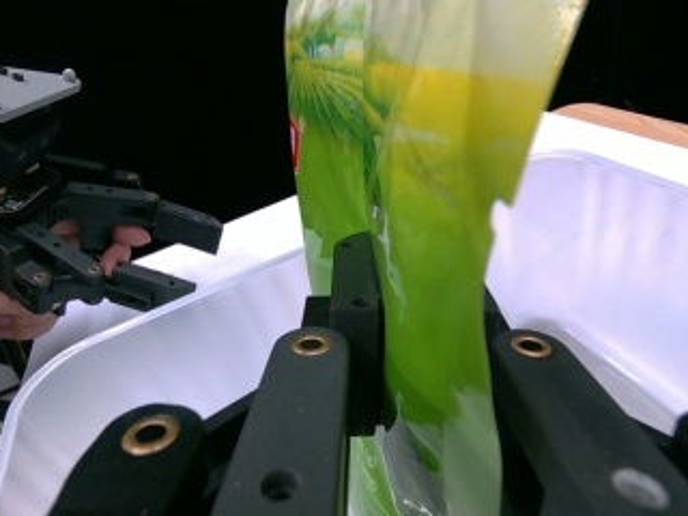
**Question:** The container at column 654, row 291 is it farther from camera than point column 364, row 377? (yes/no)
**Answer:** Yes.

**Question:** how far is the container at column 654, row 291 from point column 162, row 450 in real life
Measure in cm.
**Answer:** Estimated: 19.0 centimeters.

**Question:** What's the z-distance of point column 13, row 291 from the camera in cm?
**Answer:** Depth: 22.1 centimeters.

